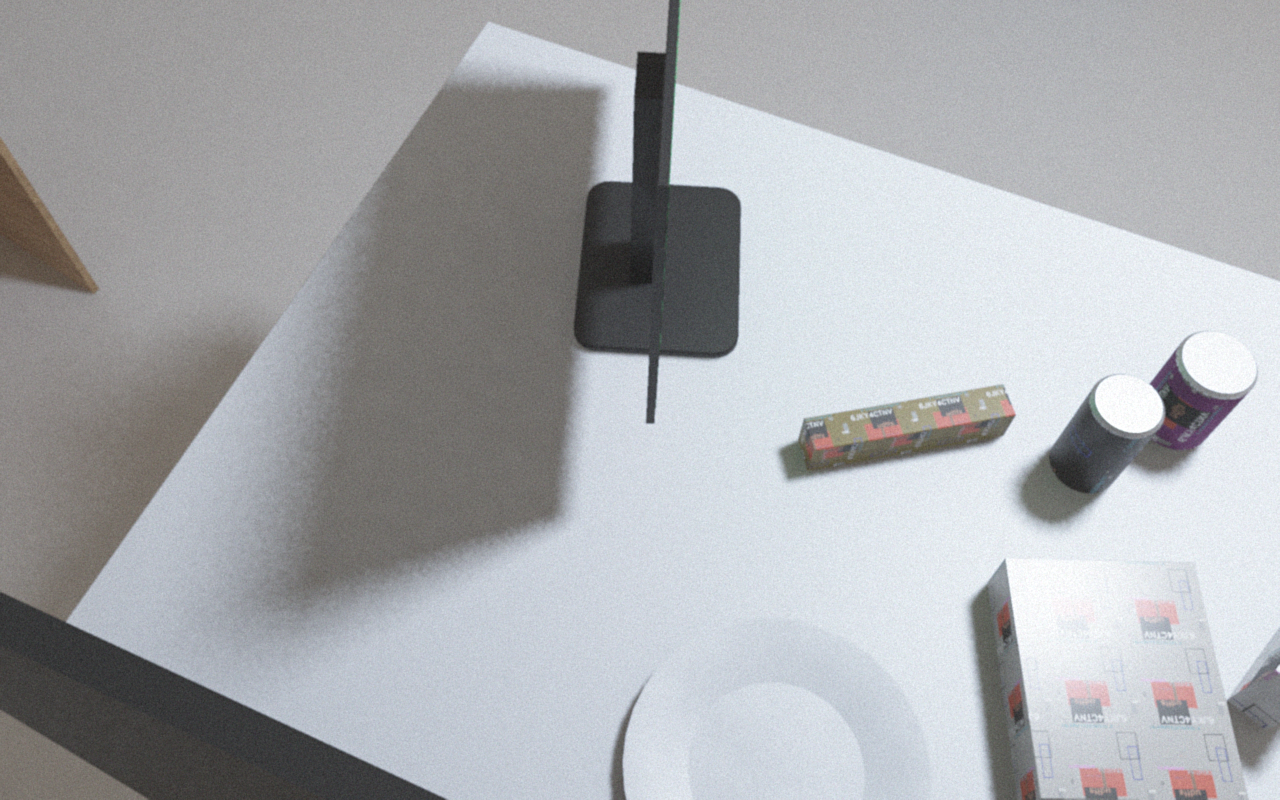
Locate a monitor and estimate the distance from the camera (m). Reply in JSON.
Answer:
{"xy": [689, 245], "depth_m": 1.271}

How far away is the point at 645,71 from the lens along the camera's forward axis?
1027 mm

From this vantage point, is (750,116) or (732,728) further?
(750,116)

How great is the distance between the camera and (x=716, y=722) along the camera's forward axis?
1.025 meters

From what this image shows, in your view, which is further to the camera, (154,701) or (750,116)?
(750,116)

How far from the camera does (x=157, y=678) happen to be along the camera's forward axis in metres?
0.512

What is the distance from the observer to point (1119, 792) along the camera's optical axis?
37.35 inches

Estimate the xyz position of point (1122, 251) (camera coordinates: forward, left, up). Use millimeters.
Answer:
(1291, -524, 161)

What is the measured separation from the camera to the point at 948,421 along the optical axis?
1.131 metres

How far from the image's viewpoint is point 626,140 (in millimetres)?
1356

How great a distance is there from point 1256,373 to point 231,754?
0.958 metres

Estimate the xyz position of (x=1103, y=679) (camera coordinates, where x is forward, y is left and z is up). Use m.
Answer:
(0.994, -0.388, -0.234)

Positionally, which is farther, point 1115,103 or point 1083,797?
point 1115,103

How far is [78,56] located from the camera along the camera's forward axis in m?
2.535

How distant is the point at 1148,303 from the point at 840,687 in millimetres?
552

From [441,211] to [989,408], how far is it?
0.614 m

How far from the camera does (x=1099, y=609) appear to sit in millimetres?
1025

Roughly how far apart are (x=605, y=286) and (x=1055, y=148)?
1.562m

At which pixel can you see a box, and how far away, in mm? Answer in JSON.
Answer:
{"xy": [905, 426], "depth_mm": 1127}
